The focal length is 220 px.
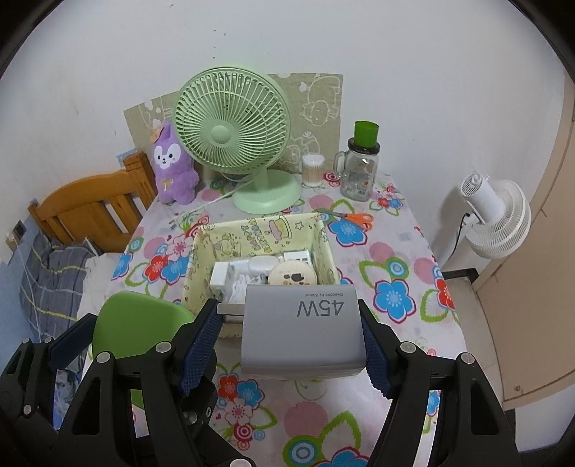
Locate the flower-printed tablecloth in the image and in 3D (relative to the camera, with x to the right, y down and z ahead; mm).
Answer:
(395, 252), at (217, 11, 399)

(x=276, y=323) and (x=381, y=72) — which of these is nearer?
(x=276, y=323)

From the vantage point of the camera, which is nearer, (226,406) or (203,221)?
(226,406)

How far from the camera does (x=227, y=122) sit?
0.960ft

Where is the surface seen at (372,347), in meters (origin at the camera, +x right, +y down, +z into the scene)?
(0.036, 0.042, 0.081)

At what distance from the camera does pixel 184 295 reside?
0.25m

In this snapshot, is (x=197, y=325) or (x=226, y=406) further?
(x=226, y=406)

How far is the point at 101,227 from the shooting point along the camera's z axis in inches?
27.38

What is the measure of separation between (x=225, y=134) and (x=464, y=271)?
1500 millimetres

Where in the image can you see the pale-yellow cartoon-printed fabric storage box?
(323, 237)

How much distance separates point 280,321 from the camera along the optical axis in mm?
95

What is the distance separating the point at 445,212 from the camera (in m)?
0.71

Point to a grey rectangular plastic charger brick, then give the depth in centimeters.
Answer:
(302, 334), 9.2 centimeters

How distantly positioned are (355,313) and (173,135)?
57.7 centimetres

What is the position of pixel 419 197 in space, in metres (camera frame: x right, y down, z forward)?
(0.471, -0.172, 0.663)

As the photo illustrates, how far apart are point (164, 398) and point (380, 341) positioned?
0.08 meters

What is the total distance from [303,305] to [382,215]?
1.437 feet

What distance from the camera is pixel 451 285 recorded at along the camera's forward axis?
1093 mm

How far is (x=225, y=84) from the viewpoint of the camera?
9.92 inches

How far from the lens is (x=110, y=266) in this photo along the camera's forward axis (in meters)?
0.49
